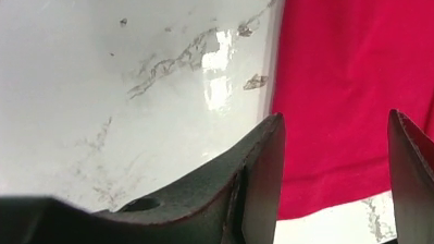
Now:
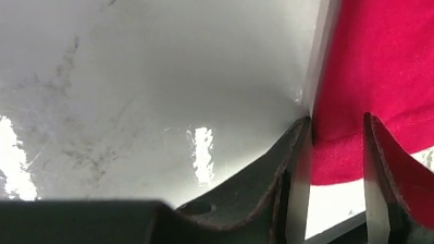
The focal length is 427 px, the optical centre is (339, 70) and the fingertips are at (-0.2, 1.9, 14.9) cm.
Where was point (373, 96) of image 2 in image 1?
[307, 152]
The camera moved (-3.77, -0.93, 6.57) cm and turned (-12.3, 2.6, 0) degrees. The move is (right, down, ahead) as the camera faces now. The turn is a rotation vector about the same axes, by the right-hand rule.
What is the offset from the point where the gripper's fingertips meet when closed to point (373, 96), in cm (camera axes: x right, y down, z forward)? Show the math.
Match in image 1: (307, 152)
Lens distortion: small
With the camera's turn undone = (307, 152) rotated by (12.3, -2.6, 0) degrees = (288, 59)
Disparity in x = 288 − 373 = -85 px
Pixels from centre = 288 − 339 = -51 px
Depth = (focal length × move right − pixels from centre × move ahead) / disparity = (427 × (-3.77) − (-51) × 6.57) / (-85) = (-1609.79 − (-335.07)) / (-85) = -1274.72 / (-85) = 15.0 cm
Right of the camera = (x − centre x) × depth / focal length = (373 − 339) × 15.0 / 427 = 1.2 cm
Down from the camera = (y − centre y) × depth / focal length = (96 − 70) × 15.0 / 427 = 0.9 cm
From the fingertips = (right, down, depth) − fingertips = (1.2, 0.9, 15.0) − (-0.2, 1.9, 14.9) = (1.4, -1.0, 0.1) cm
Would the fingertips close on that exact spot? maybe
